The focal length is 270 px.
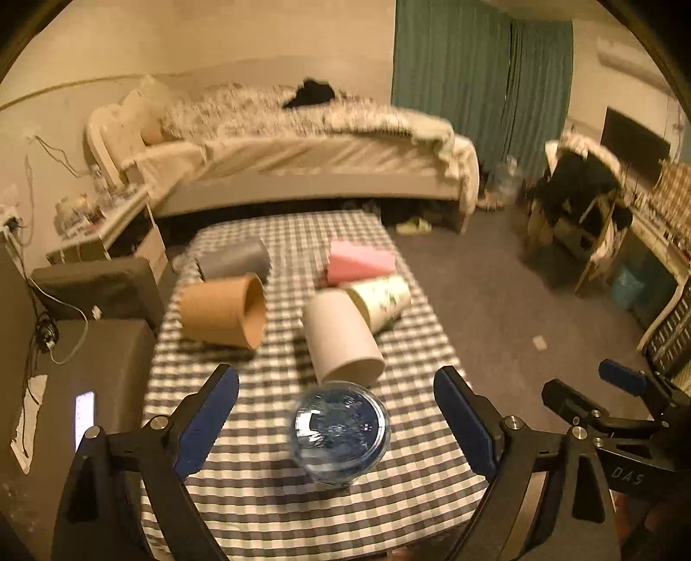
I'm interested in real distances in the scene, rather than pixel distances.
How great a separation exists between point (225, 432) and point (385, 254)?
31.4 cm

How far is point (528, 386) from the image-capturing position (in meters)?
0.78

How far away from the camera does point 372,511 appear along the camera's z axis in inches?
7.24

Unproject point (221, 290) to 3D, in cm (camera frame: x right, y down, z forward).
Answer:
(-12.5, -0.5, 27.3)

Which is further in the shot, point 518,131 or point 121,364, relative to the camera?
point 518,131

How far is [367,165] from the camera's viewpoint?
1.20 m

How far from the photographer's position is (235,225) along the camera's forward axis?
0.53 meters

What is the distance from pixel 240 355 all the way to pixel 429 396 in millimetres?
229

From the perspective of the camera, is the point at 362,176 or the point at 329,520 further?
the point at 362,176

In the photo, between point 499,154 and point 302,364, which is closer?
point 302,364

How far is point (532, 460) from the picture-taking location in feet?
0.16

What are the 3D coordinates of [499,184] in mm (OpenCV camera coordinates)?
(1584, -1070, 2050)

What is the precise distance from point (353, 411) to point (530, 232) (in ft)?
6.32

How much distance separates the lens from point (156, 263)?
1.10 metres

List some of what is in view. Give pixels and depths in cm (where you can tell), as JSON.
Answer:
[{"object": "bed", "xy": [311, 159], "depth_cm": 114.2}, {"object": "grey cup", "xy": [233, 263], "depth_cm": 34.6}, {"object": "brown paper cup", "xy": [222, 314], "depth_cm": 26.4}, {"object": "checked tablecloth", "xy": [258, 496], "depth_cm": 19.0}, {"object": "patterned cup", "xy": [382, 297], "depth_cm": 30.7}, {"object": "clear blue plastic cup", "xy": [340, 434]}]

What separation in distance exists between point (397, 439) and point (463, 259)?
133.8 centimetres

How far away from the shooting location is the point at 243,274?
35.9 centimetres

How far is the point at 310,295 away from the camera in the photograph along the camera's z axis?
38.6cm
